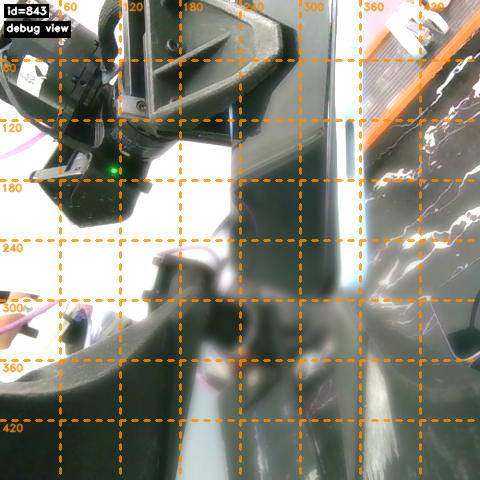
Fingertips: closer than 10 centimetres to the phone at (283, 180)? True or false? true
